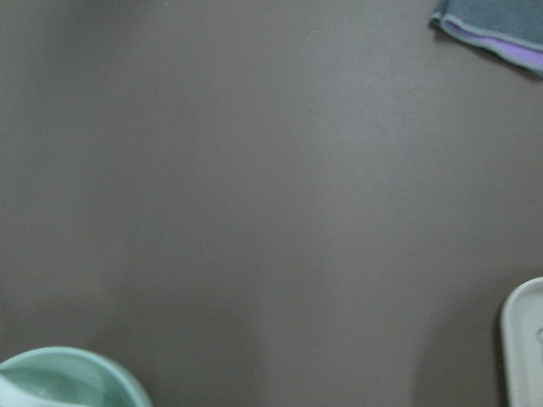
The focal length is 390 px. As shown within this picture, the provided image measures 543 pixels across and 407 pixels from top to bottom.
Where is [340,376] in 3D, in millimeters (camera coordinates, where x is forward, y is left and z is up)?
(288, -50, -128)

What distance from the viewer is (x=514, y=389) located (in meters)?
0.277

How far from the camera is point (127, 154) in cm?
33.7

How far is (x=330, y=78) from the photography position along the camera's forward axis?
0.351 meters

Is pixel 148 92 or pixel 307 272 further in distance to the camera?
pixel 148 92

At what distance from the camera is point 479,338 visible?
11.46 inches

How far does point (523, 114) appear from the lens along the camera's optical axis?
13.24 inches

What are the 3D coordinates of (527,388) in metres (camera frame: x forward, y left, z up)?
(0.279, -0.182, -0.134)

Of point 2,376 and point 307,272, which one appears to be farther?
point 307,272

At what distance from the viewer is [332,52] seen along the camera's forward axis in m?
0.358

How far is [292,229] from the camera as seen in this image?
31.7 cm

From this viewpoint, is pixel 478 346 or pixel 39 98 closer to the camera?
pixel 478 346

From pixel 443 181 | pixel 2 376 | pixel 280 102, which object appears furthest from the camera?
pixel 280 102

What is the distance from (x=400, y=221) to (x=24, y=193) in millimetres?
315

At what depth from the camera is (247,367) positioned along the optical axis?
0.291 m

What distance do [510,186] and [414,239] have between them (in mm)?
92

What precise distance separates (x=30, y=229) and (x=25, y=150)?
0.236 ft

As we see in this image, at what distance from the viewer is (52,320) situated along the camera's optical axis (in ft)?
0.997

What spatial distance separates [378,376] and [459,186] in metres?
0.163

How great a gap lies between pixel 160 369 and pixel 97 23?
0.318 m

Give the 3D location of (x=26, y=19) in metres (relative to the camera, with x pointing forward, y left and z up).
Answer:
(0.377, 0.238, 0.177)

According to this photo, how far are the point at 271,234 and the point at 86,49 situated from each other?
24.7 centimetres

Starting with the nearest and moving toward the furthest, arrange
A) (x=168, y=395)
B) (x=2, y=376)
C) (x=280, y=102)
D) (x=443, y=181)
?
(x=2, y=376)
(x=168, y=395)
(x=443, y=181)
(x=280, y=102)
